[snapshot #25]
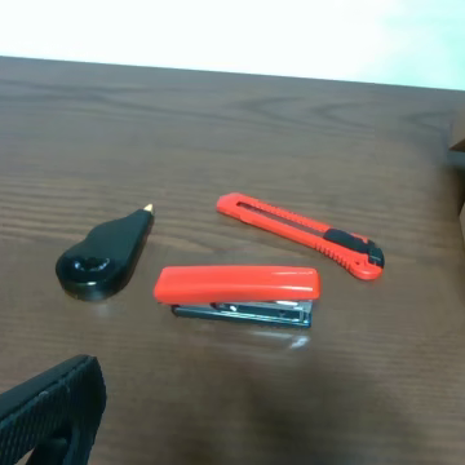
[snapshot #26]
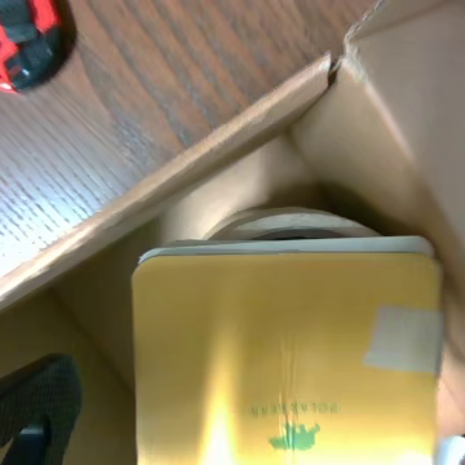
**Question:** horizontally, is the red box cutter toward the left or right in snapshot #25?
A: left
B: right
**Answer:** B: right

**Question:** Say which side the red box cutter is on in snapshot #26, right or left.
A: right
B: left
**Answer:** B: left

